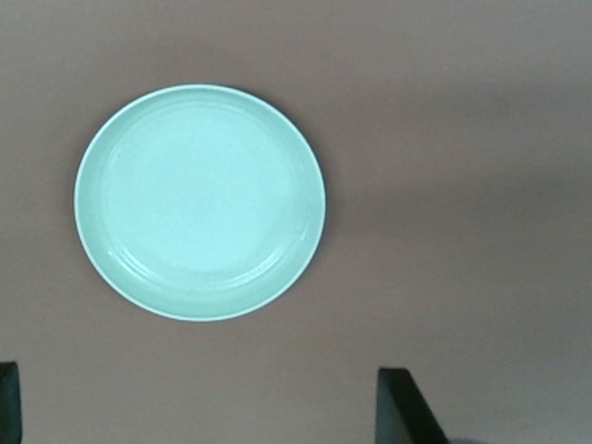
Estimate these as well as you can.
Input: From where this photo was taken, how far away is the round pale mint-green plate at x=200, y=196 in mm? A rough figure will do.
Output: 499
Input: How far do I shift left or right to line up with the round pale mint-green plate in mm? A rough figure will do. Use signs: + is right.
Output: -22
